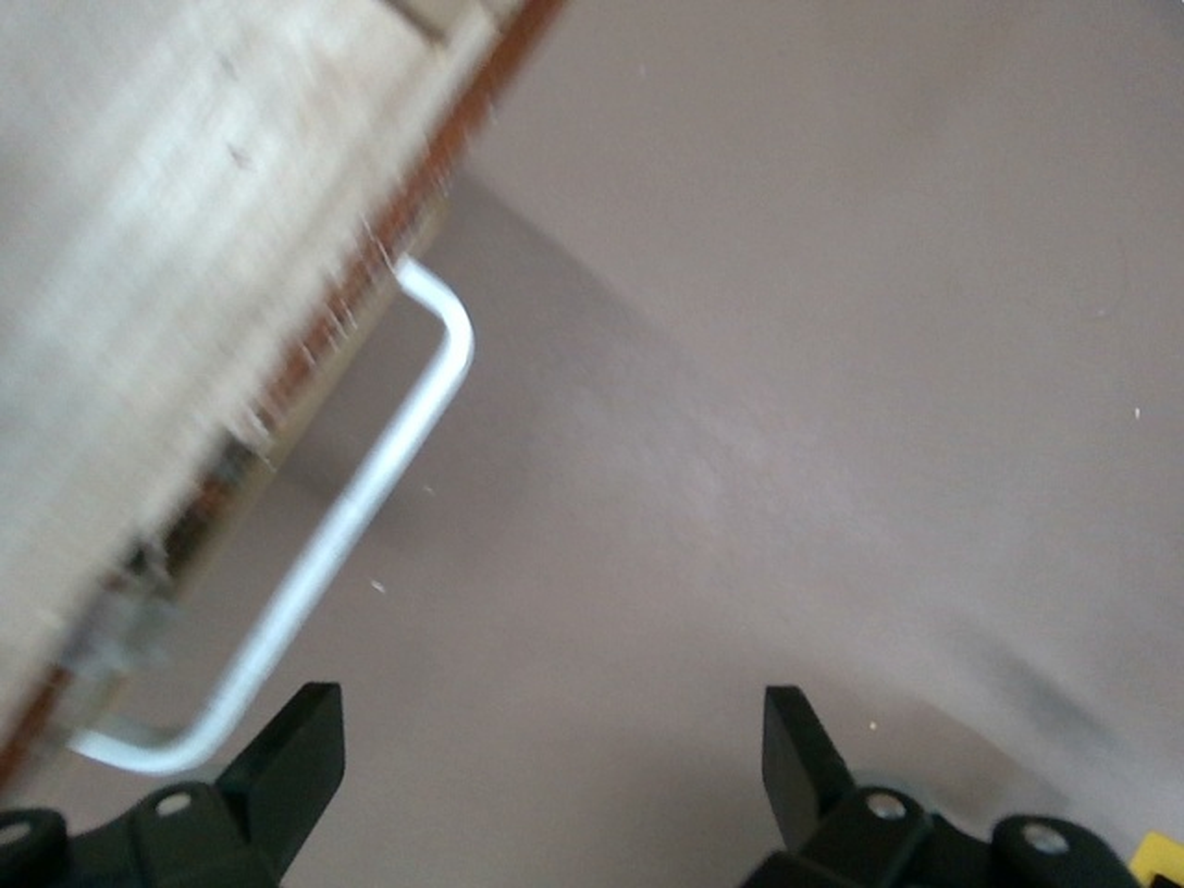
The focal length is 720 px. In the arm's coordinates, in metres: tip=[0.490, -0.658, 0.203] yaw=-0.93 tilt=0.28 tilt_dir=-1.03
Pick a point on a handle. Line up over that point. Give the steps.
Handle: at (352, 539)
Going straight down, the gripper lands at: (465, 531)
Error right in the picture ≈ -0.054 m
Error up in the picture ≈ 0.001 m
Picture right, in the arm's axes = (cos(yaw), sin(yaw)) = (cos(-0.93), sin(-0.93)) = (0.598, -0.802)
Picture up, in the arm's axes = (-sin(yaw), cos(yaw)) = (0.802, 0.598)
Move = error right × picture right + error up × picture up = -0.054 × (0.598, -0.802) + 0.001 × (0.802, 0.598) = (-0.031, 0.044) m
New position = tip + move = (0.490, -0.658) + (-0.031, 0.044) = (0.459, -0.614) m
Length of the move = √((-0.031)² + 0.044²) = 0.054 m
Lined up before moving (within 0.02 m)? 0.054 ≥ 0.02, so no
